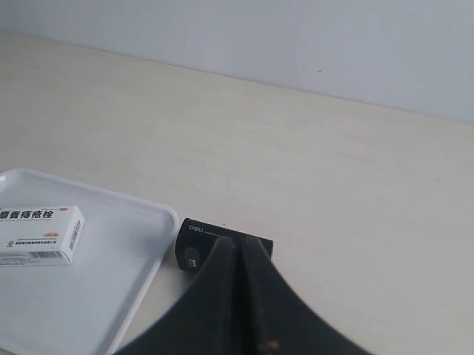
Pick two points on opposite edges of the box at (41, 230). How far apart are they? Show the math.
Real size ≈ 6.4 cm
Edge pixels: (41, 207), (42, 264)
Apparent size = √((42 - 41)² + (264 - 207)²) = 57 px
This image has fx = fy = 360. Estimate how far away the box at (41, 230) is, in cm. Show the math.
Distance from the camera = focal length × real size / apparent size = 360 × 6.4 / 57 = 40.4 cm
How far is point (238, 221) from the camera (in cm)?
44.4
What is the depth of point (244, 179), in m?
0.494
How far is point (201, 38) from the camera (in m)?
0.638
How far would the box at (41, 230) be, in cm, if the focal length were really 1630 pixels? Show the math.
Distance from the camera = focal length × real size / apparent size = 1630 × 6.4 / 57 = 183.0 cm
